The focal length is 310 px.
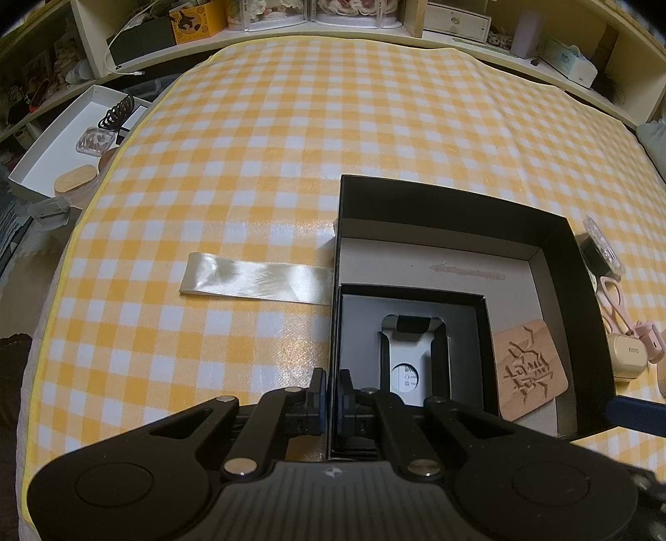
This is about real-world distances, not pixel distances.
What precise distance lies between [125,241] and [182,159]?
11.1 cm

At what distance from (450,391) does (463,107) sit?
0.40m

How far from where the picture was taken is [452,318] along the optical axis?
0.643 ft

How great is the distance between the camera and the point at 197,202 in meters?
0.26

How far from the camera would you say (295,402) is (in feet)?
0.36

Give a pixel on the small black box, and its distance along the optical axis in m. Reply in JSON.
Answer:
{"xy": [416, 329], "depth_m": 0.199}

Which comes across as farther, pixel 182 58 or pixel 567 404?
pixel 182 58

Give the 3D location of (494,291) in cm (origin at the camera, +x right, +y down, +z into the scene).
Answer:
(14.2, -1.1, 24.4)

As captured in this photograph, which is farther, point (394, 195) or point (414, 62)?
point (414, 62)

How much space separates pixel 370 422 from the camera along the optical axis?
0.10m

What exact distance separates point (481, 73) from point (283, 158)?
1.385ft

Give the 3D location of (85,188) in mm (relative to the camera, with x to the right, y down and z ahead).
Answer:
(-421, -198, 380)

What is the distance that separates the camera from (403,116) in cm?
32.9

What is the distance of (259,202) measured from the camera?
0.871 ft

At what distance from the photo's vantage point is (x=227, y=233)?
0.822 ft

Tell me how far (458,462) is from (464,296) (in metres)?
0.15

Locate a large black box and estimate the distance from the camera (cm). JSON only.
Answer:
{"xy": [554, 233], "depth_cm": 22.0}

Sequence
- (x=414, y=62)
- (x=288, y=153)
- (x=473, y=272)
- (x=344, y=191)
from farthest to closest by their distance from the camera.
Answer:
(x=414, y=62), (x=288, y=153), (x=473, y=272), (x=344, y=191)

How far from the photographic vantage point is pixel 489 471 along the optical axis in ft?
0.17
